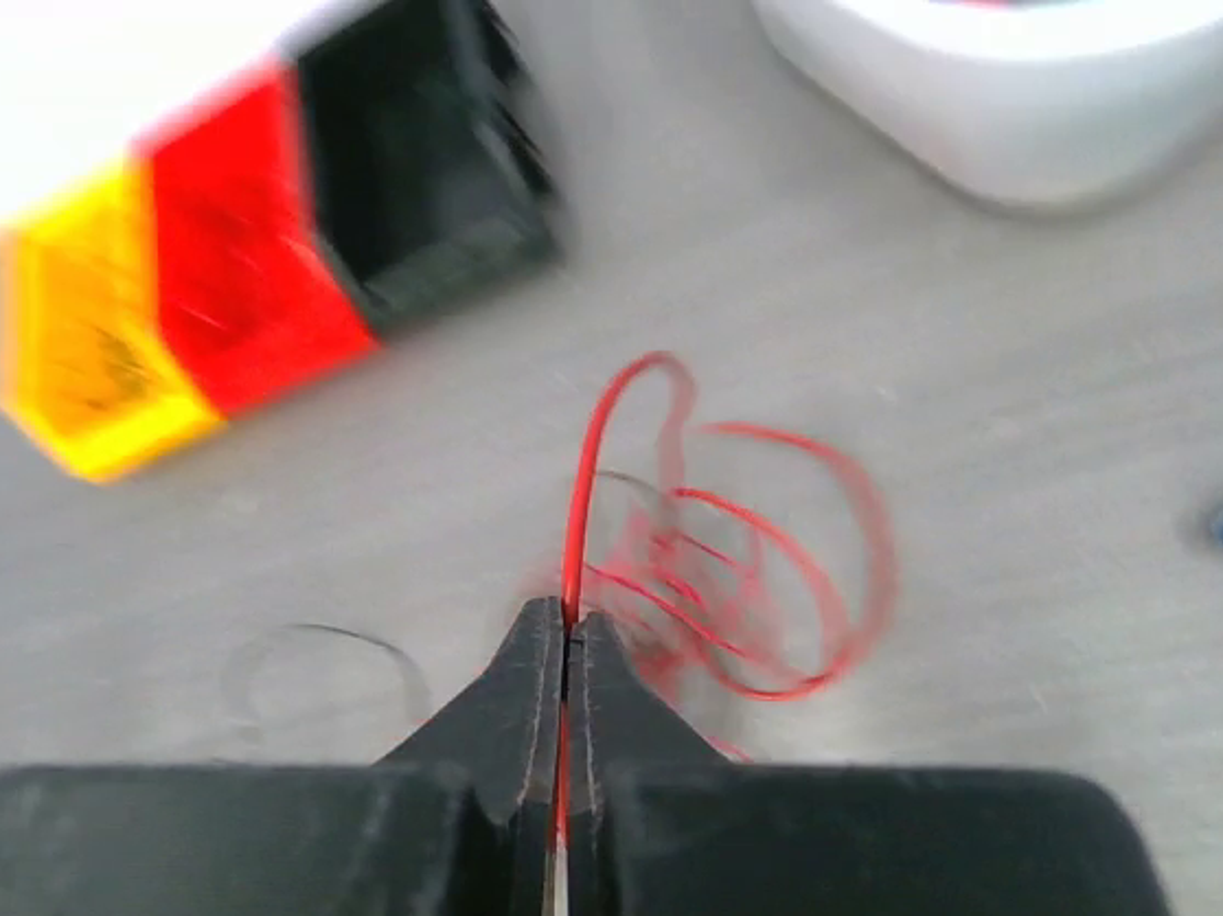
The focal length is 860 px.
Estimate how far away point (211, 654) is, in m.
0.52
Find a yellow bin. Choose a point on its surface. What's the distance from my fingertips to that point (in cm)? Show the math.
Where the fingertips would meet: at (565, 628), depth ≈ 14.9 cm
Yellow bin: at (88, 382), depth ≈ 57.5 cm
Forward = object depth - fingertip depth = 57.5 - 14.9 = 42.6 cm
Right of the fingertips ≈ -33.0 cm
Down from the fingertips ≈ -11.4 cm
Distance = √(forward² + right² + down²) = √(42.6² + (-33.0)² + (-11.4)²) = 55.1 cm
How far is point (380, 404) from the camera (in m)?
0.51
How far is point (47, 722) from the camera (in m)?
0.57
